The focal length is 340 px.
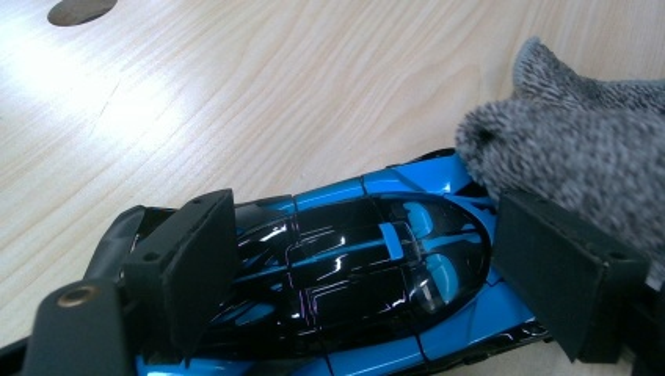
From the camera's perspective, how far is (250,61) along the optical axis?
20.2 cm

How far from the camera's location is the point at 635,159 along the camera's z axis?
8.4cm

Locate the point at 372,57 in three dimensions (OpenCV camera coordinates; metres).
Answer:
(0.023, -0.076, 0.196)

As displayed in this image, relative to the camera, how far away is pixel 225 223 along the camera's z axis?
0.277 ft

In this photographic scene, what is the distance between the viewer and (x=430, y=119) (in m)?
0.167

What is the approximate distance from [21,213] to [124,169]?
0.047m

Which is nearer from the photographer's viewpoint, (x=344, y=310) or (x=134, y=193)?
(x=344, y=310)

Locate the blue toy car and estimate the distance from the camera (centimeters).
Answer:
[377,274], 8.5 centimeters

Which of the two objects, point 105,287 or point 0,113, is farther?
point 0,113

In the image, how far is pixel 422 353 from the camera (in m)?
0.082

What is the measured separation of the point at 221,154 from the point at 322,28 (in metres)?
0.109

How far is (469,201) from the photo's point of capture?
9.9 cm

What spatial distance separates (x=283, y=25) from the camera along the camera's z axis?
8.64 inches

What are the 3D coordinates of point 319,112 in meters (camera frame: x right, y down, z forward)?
(-0.007, -0.039, 0.175)

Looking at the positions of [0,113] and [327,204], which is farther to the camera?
[0,113]

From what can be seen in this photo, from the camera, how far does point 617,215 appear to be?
84 mm

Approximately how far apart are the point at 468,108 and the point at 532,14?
9.6 centimetres

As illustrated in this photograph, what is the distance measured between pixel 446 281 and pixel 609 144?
54 millimetres
